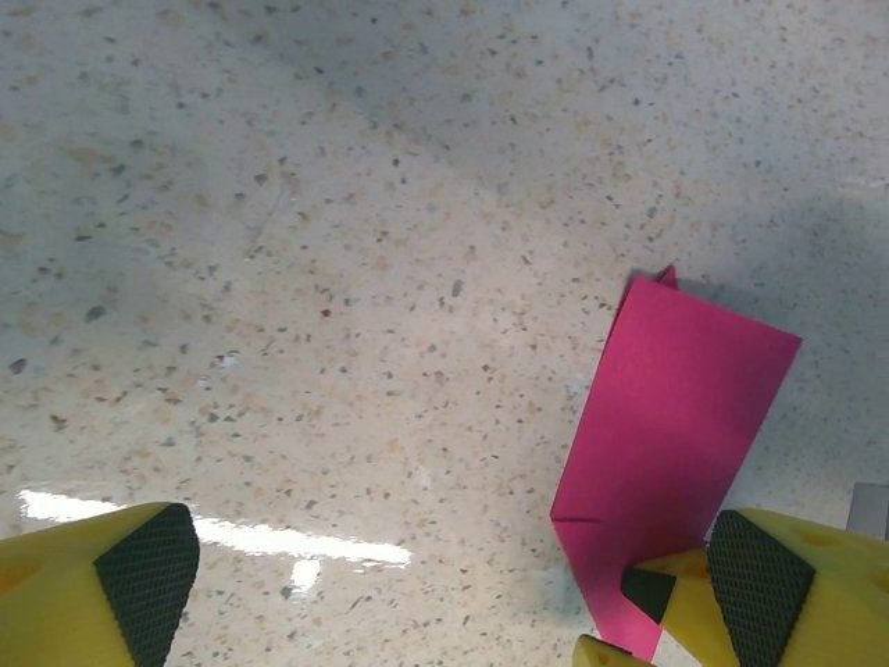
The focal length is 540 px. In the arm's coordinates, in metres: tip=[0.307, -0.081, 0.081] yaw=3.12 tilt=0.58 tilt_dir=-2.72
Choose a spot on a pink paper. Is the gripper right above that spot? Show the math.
Pink paper: pixel (689, 374)
Where the gripper would land: (324, 401)
Offset right in the picture ~ 0.156 m
Offset up in the picture ~ -0.017 m (measured parallel to the ground, though from here the point appears above the landing spot)
Picture right, in the arm's axes = (cos(yaw), sin(yaw)) = (cos(3.12), sin(3.12)) = (-1.000, 0.022)
Picture up, in the arm's axes = (-sin(yaw), cos(yaw)) = (-0.022, -1.000)
Move = offset right * picture right + offset up * picture up = 0.156 * (-1.000, 0.022) + (-0.017) * (-0.022, -1.000) = (-0.156, 0.020) m
New position = tip + move = (0.307, -0.081) + (-0.156, 0.020) = (0.151, -0.061) m
Length of the move = sqrt((-0.156)**2 + 0.020**2) = 0.157 m
Lined up (within 0.02 m)? 0.157 >= 0.02, so no
